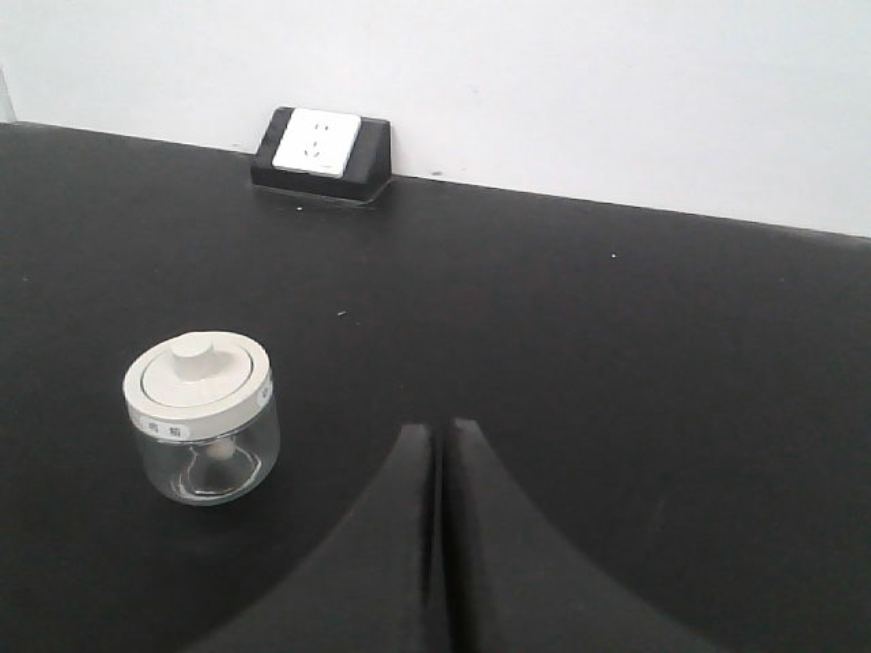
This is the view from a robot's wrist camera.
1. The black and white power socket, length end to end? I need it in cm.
15.6
